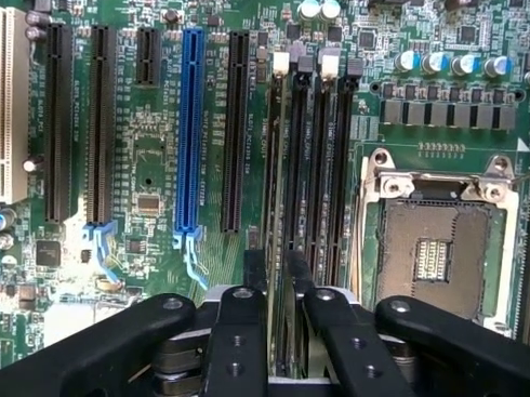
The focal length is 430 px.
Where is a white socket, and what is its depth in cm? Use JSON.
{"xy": [9, 105], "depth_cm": 18.2}
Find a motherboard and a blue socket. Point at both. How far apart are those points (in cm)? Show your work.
Motherboard: pixel (145, 171), depth: about 19.8 cm
Blue socket: pixel (188, 128), depth: about 19.0 cm
Gap across the image: about 2.9 cm
Depth gap = 19.8 - 19.0 = 0.8 cm
Straight-line distance = sqrt(gap across the image^2 + depth gap^2) = sqrt(2.9^2 + 0.8^2) = 3.0 cm
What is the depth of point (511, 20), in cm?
19.0
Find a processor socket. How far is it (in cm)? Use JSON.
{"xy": [432, 251], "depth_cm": 19.7}
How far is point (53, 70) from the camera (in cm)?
18.5
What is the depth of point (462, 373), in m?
0.09
